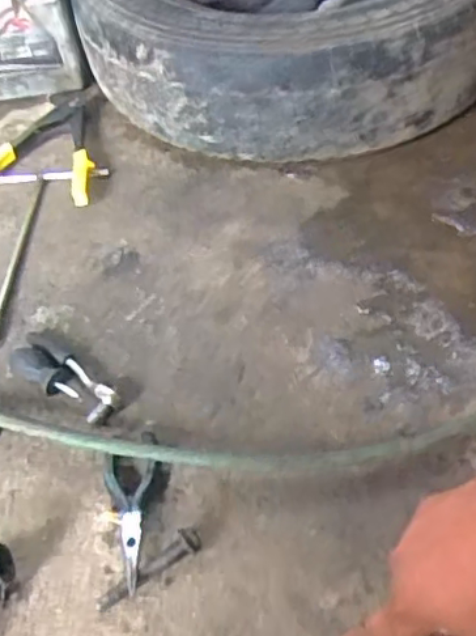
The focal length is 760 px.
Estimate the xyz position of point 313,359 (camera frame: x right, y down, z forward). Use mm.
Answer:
(81, 43, 812)

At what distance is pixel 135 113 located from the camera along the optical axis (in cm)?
102.4

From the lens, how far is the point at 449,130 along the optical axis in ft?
3.31

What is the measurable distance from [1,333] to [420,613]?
573mm

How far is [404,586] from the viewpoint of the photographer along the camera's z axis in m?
0.48

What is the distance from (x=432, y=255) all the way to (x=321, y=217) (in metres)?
0.15

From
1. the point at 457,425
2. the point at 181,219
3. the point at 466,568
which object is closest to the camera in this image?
the point at 466,568

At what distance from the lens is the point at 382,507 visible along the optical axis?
27.82 inches

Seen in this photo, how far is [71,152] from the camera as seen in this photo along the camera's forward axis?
105.4cm

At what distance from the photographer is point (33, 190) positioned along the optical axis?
1018mm

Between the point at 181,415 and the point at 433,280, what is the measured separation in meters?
0.33

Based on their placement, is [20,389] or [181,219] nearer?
[20,389]

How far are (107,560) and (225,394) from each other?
195 millimetres

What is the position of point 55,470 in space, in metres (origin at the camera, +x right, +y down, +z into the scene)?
(-0.180, 0.149, 0.768)

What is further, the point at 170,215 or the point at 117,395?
the point at 170,215

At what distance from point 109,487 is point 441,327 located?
0.38 meters

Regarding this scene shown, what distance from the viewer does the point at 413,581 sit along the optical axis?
480 mm

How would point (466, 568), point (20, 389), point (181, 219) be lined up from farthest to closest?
1. point (181, 219)
2. point (20, 389)
3. point (466, 568)

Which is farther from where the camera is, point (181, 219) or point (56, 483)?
point (181, 219)

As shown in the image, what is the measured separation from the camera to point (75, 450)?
776 mm

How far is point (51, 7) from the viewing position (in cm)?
103.8

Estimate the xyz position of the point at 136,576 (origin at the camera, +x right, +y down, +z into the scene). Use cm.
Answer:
(-8.8, 22.4, 68.4)

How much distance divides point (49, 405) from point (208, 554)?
238 millimetres
